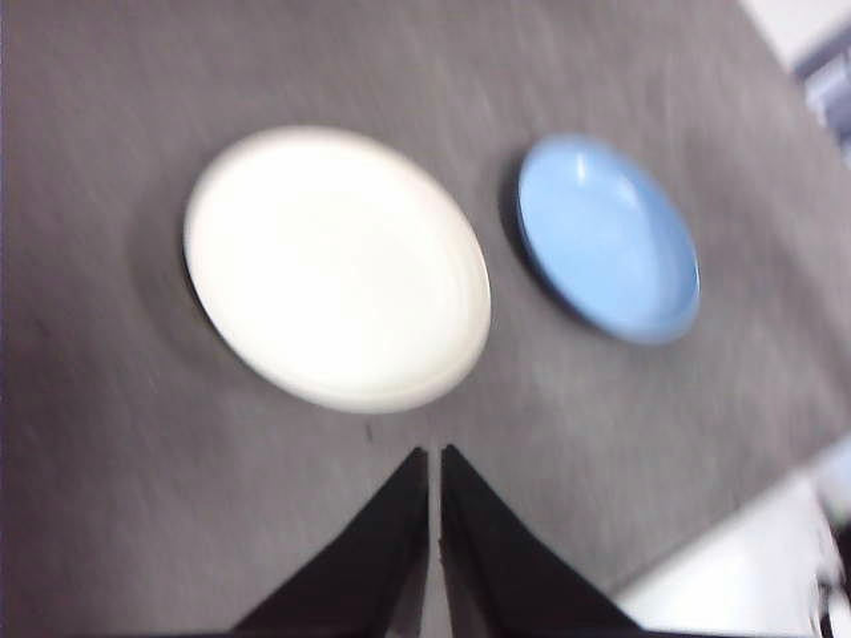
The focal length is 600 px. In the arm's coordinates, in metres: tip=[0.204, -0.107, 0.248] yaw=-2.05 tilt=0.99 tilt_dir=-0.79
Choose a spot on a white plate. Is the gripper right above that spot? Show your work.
White plate: at (334, 266)
Where the gripper would land: (244, 605)
Error right in the image ≈ 0.023 m
Error up in the image ≈ 0.206 m
Image right, in the arm's axes = (cos(yaw), sin(yaw)) = (cos(-2.05), sin(-2.05)) = (-0.461, -0.887)
Image up, in the arm's axes = (-sin(yaw), cos(yaw)) = (0.887, -0.461)
Move = error right * image right + error up * image up = 0.023 * (-0.461, -0.887) + 0.206 * (0.887, -0.461) = (0.172, -0.115) m
New position = tip + move = (0.204, -0.107) + (0.172, -0.115) = (0.376, -0.222) m
Distance to move = sqrt(0.172^2 + (-0.115)^2) = 0.207 m
Lined up (within 0.02 m)? 0.207 >= 0.02, so no
